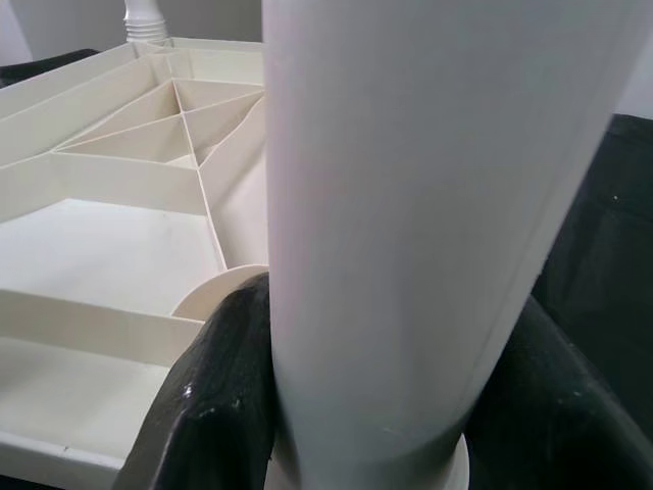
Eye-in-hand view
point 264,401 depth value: 0.061 metres.
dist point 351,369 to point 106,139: 0.287 metres.
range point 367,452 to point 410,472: 0.009 metres.
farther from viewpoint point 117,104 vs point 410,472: Point 117,104.
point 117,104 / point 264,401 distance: 0.374 metres.
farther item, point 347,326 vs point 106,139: Point 106,139.
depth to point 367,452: 0.061 metres.
